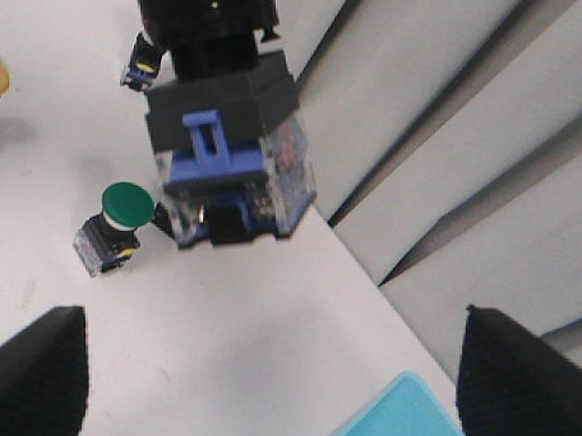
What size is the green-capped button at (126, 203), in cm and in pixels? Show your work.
Real size ~ 3.8 cm
Endpoints: (109, 186), (146, 223)
Size in pixels = sqrt((146 - 109)**2 + (223 - 186)**2) = 52 px
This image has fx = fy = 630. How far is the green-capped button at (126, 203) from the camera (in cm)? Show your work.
Distance = focal length * real size / size in pixels = 630 * 3.8 / 52 = 46.0 cm
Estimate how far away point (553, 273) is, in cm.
50.8
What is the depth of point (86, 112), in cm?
59.0
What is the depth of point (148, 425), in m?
0.450
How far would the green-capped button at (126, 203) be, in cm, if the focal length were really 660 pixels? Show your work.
Distance = focal length * real size / size in pixels = 660 * 3.8 / 52 = 48.2 cm
